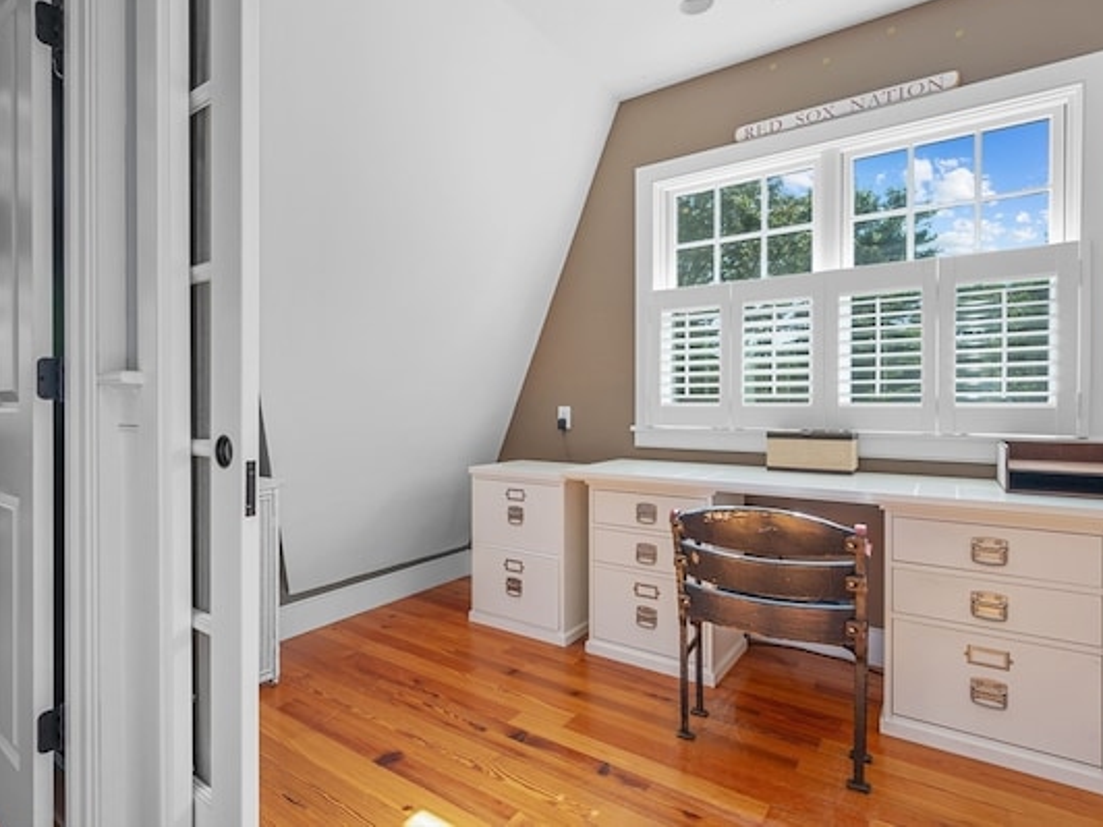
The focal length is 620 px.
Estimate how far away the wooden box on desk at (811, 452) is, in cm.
250.4
